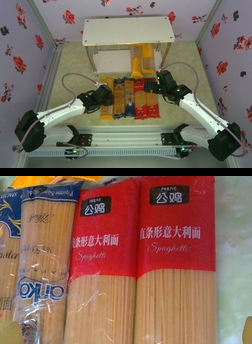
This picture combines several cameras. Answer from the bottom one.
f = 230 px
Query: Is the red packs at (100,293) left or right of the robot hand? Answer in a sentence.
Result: For alignment with the red packs at (100,293), the direction of travel is left.
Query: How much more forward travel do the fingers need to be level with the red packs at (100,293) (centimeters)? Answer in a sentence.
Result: The fingertips would come level with the red packs at (100,293) after a forward move of 10.7 cm.
